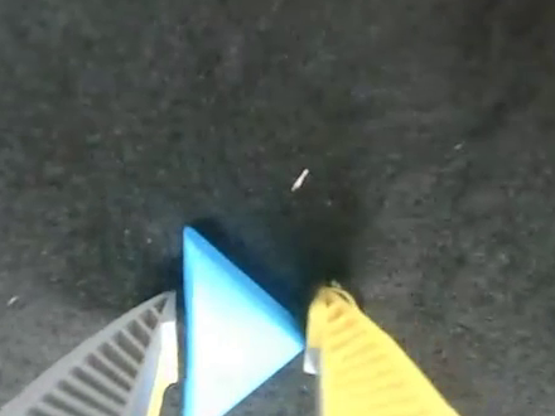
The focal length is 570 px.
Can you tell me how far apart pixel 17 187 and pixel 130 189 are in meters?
0.020

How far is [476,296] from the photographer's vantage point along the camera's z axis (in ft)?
0.410

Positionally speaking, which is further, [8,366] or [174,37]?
[8,366]

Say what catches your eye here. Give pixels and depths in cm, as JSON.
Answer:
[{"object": "blue triangle", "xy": [231, 327], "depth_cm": 10.7}]

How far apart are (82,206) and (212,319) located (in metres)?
0.032

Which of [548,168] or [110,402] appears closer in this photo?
[110,402]

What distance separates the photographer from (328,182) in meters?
0.107

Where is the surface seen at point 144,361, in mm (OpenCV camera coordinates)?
(-23, 27, 98)

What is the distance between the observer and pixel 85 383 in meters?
0.091

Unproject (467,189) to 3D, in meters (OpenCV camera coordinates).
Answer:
(0.036, -0.003, 0.113)

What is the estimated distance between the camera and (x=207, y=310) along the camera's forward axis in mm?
106

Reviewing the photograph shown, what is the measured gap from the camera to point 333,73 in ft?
0.323

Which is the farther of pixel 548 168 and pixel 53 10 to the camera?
pixel 548 168

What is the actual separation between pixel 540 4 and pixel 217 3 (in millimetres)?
53

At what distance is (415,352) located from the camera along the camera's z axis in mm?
129

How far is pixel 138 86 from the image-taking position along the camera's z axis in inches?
3.66

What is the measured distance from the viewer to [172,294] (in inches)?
4.32

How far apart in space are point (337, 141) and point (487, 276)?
46 mm
